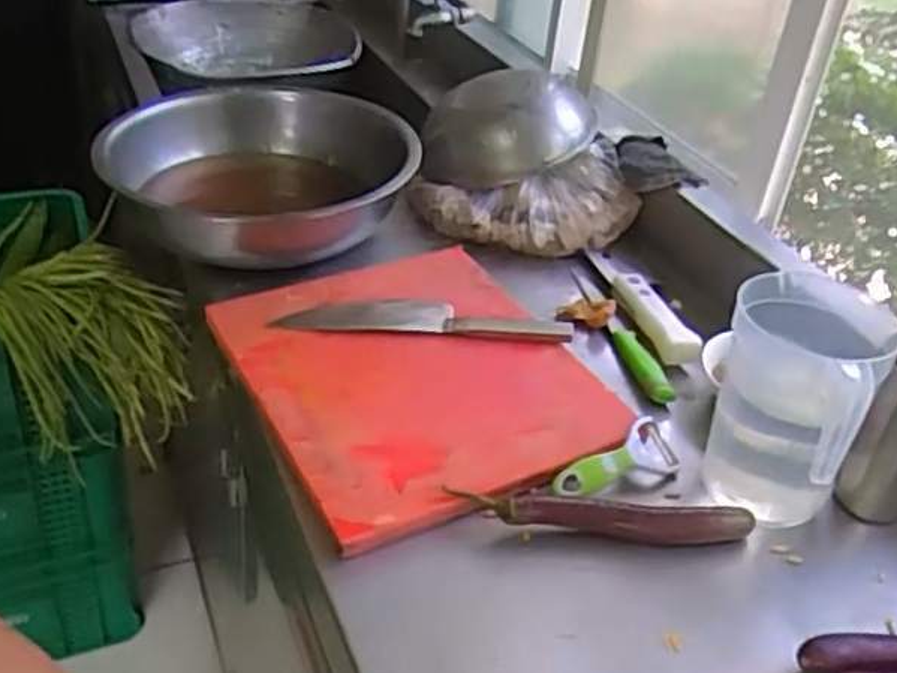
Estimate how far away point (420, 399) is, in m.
0.985
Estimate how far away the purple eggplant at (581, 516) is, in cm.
83.8
